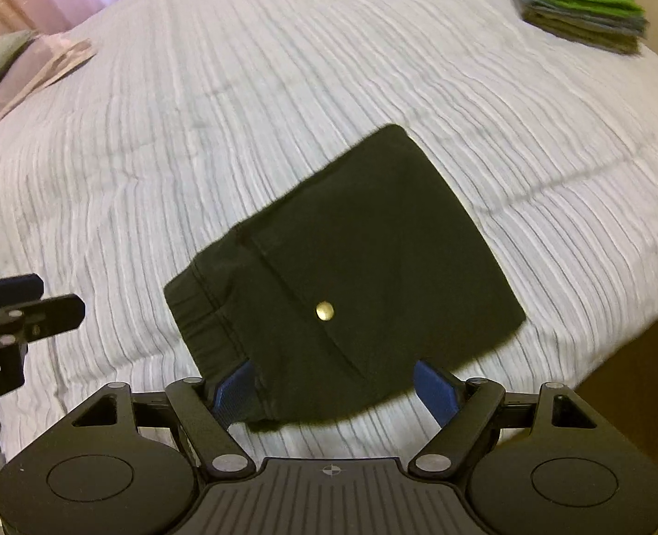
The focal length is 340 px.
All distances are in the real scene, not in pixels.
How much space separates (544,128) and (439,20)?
1.027 ft

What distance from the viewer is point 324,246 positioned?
1.055 feet

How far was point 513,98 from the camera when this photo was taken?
427 millimetres

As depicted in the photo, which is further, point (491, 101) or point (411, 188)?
point (491, 101)

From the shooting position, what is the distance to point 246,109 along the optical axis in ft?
1.595

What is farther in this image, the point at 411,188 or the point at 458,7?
the point at 458,7

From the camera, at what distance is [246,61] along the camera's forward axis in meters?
0.523

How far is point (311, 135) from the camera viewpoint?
44.6 centimetres

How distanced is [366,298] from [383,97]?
1.031 ft

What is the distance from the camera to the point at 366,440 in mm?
294

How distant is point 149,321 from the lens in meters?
0.366

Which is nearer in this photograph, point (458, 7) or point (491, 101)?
point (491, 101)

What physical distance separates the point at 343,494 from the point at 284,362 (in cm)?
24.2

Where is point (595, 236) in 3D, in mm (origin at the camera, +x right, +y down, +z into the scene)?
(325, -42, 330)

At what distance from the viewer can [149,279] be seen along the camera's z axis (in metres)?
0.382

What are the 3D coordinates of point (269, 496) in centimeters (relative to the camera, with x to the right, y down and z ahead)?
(-1.0, 3.8, 4.8)

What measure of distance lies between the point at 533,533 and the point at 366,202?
0.323 metres
